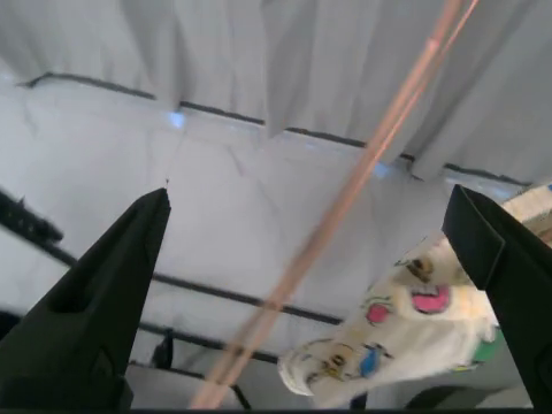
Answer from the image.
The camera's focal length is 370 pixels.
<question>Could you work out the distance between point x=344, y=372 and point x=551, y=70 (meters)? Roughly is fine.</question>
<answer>1.01</answer>
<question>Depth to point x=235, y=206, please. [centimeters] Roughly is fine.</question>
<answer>123</answer>
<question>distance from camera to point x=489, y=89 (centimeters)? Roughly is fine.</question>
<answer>92</answer>
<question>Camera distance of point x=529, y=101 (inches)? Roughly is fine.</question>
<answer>39</answer>
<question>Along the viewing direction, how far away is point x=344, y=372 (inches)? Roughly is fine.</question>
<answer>10</answer>
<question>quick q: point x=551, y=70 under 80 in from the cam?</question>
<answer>yes</answer>
